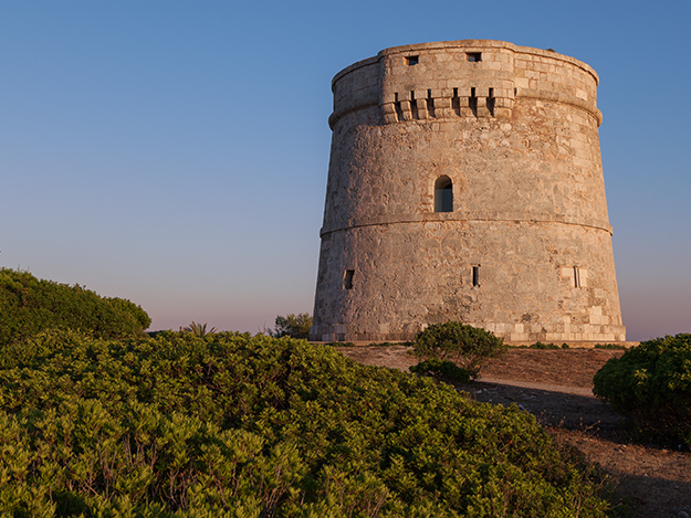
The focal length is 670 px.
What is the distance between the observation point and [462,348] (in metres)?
14.6

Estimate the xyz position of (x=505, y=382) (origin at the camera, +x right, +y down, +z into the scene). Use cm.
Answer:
(342, 262, 1405)

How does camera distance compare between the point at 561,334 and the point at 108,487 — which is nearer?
the point at 108,487

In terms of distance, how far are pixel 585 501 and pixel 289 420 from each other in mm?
2595

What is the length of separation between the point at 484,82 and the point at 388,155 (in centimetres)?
360

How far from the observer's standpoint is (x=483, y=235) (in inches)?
766

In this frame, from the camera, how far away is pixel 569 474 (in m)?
5.99

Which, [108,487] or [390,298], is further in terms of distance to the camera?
[390,298]

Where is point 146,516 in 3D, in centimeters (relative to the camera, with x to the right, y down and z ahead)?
(-96, 125, 331)

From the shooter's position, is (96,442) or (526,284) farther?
(526,284)

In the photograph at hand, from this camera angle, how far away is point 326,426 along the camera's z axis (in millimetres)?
5689

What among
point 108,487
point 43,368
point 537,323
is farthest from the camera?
point 537,323

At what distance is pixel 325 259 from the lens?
22185 millimetres

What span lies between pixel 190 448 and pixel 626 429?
23.3 feet

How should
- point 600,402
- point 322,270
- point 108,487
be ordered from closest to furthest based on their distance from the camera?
point 108,487 → point 600,402 → point 322,270

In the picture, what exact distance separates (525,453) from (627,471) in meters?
2.15

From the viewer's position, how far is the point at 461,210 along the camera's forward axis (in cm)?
1960

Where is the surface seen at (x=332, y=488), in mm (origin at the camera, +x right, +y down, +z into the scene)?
(-77, 1421, 4160)

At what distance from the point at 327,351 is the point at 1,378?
3256 mm

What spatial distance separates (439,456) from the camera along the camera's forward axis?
541 cm

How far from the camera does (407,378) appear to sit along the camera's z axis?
24.2 ft

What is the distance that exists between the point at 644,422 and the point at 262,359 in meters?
5.43

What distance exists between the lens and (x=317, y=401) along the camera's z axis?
6.15 meters
